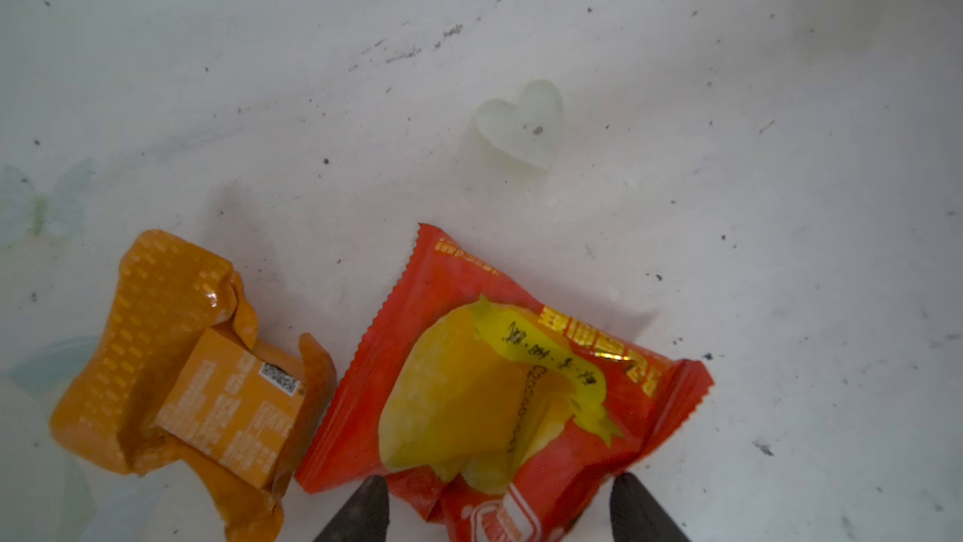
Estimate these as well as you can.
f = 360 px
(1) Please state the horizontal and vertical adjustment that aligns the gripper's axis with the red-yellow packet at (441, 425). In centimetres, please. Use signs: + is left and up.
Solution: 1.7, 1.4
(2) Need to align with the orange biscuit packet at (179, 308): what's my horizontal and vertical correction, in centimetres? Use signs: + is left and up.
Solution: 9.9, 3.4
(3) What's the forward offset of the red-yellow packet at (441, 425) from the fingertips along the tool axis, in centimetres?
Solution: 1.0
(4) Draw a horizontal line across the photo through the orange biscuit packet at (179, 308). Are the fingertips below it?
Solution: yes
